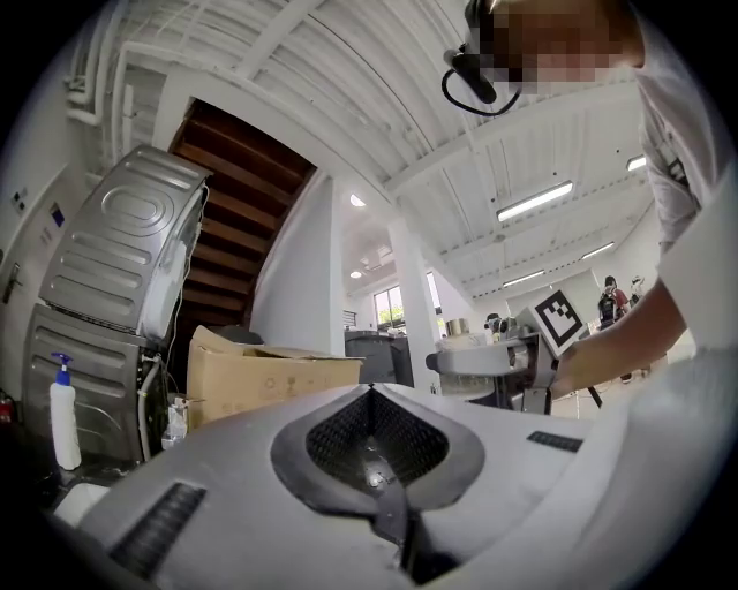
[request] What is the depth separation between point [329, 243] and point [420, 346], the farther of the two? Reply in plain English.
[reply] It's 32 cm farther away.
[request] What's the depth to point [429, 227]? Reply in plain English.
[reply] Looks like 255 cm.
[request] Between point [329, 243] and point [483, 197], how far is it? Reply in plain English.
[reply] Around 227 cm.
[request] How much distance separates the camera from point [472, 237]? Reply in plain English.
[reply] Roughly 277 cm.
[request] depth of point [445, 217]
Reply in plain English.
[reply] 234 cm from the camera.
[request] Depth check: which is nearer the camera, point [249, 166] or point [483, 197]? Reply in plain English.
[reply] I'd say point [249, 166].
[request] dist point [429, 227] to point [445, 217]? Reply in plain English.
[reply] Around 30 cm.
